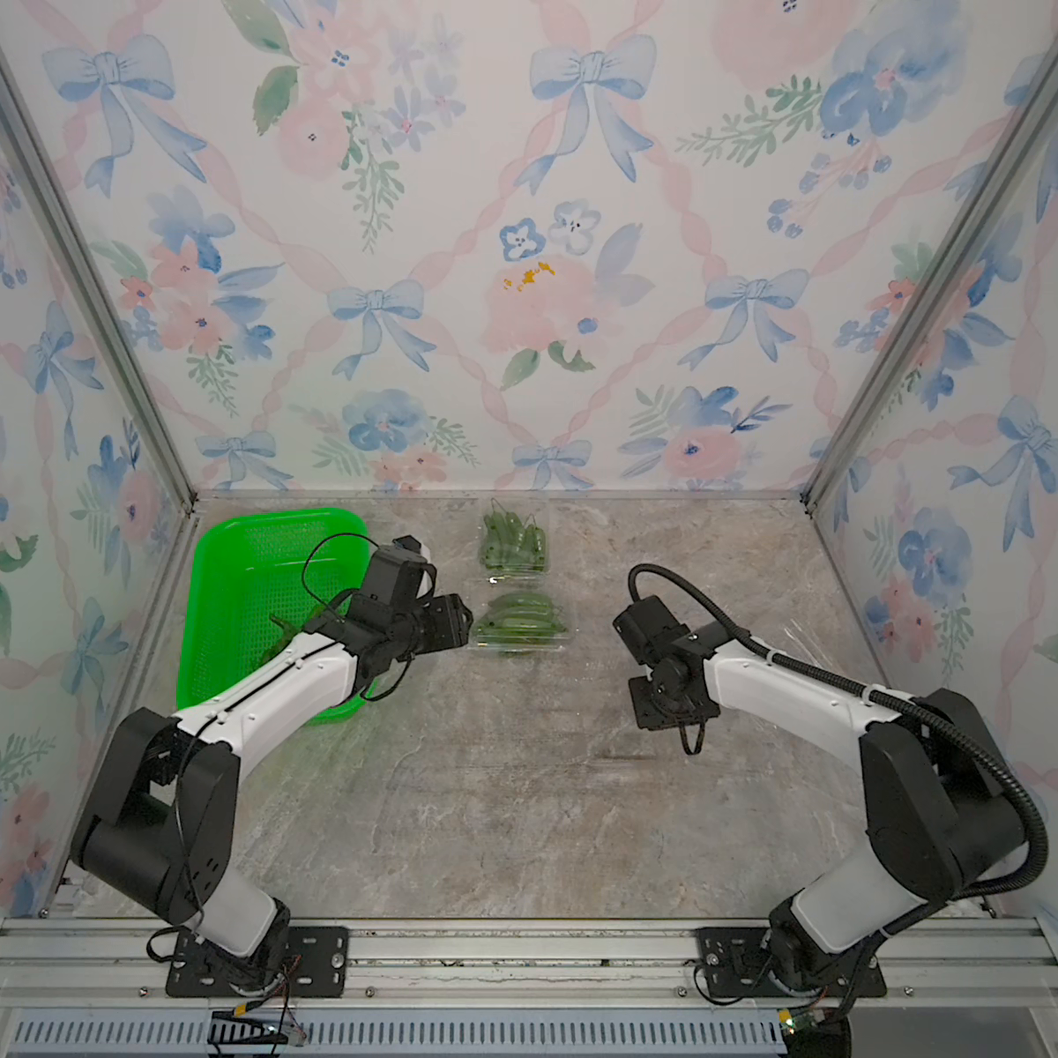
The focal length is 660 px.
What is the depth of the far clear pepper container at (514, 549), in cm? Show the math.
Physical size ≈ 12.8 cm
Edge pixels: (477, 542), (551, 556)
Size in pixels = √((551 - 477)² + (556 - 542)²) = 75 px
Depth = focal length · physical size / size in pixels = 660 · 12.8 / 75 = 112.6 cm
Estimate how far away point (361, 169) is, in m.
0.843
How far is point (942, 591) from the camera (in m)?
0.949
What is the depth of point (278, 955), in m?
0.680
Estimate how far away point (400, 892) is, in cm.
81.0
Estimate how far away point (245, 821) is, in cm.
86.5
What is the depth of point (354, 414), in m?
1.134
